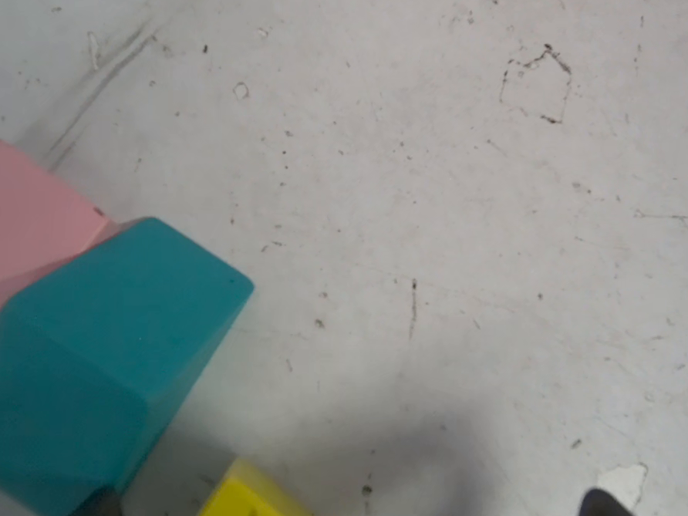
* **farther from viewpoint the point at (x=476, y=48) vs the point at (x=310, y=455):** The point at (x=476, y=48).
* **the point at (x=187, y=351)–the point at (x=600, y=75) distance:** 5in.
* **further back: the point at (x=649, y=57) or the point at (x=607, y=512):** The point at (x=649, y=57).
